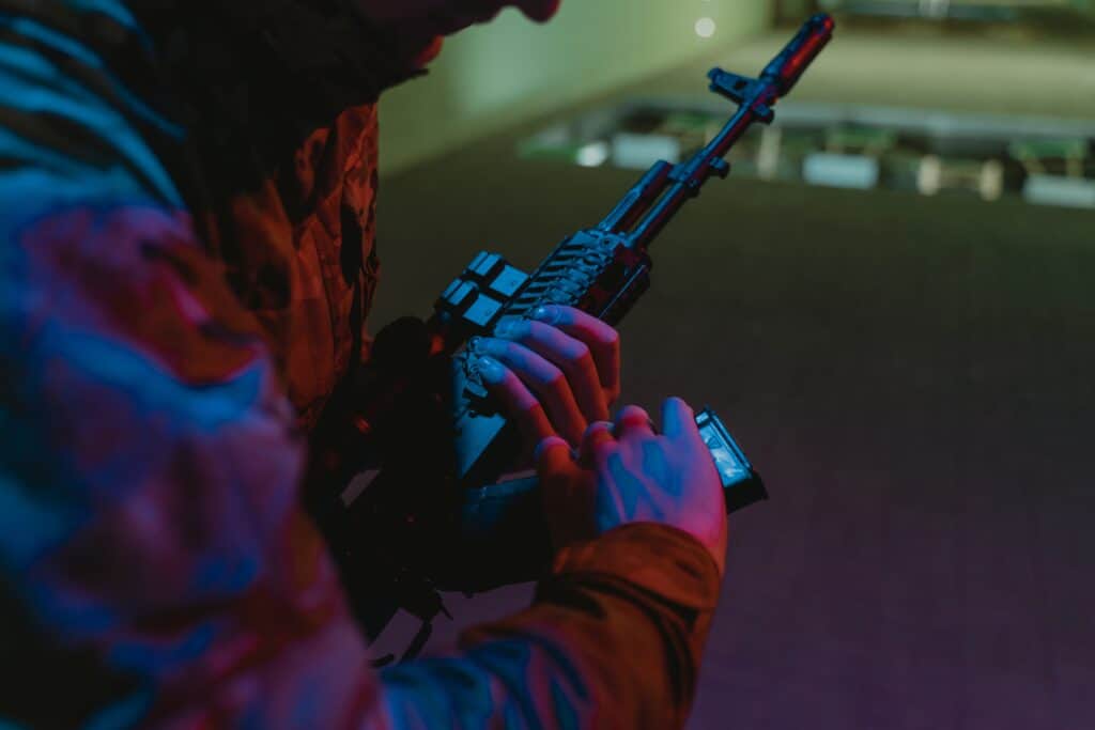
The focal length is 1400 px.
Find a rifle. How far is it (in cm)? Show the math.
Position in the image: (480, 439)
Edges: (353, 601), (821, 14)
Apparent size = √((821 - 353)² + (601 - 14)²) = 751 px
Real size ≈ 58.0 cm
Depth = focal length · real size / apparent size = 1400 · 58.0 / 751 = 108.1 cm
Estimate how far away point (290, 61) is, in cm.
78.3
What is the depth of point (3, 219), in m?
0.654
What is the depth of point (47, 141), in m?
0.677
